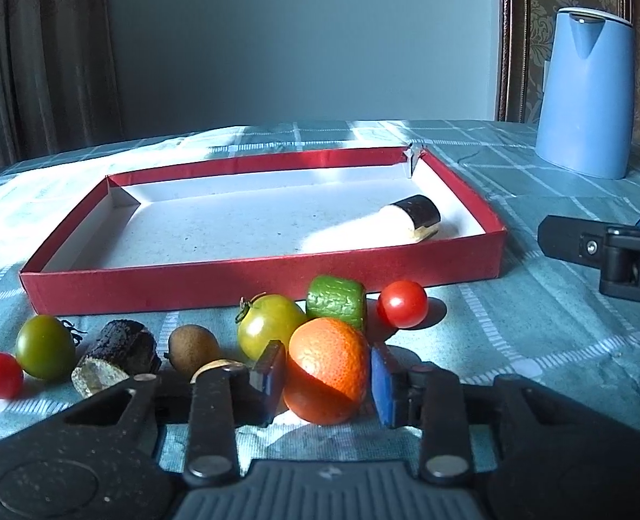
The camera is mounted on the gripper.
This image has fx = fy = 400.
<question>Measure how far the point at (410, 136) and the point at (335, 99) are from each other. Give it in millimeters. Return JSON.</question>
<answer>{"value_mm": 636}</answer>
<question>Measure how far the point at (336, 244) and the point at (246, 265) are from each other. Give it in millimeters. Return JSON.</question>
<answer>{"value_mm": 97}</answer>
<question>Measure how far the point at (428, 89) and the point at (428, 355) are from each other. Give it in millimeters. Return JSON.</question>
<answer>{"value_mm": 1065}</answer>
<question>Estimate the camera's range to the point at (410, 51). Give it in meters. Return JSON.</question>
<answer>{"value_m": 1.026}</answer>
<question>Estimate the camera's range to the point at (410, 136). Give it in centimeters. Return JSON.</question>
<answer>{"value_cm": 58.1}</answer>
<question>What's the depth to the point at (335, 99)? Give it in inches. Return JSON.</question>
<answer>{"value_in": 44.9}</answer>
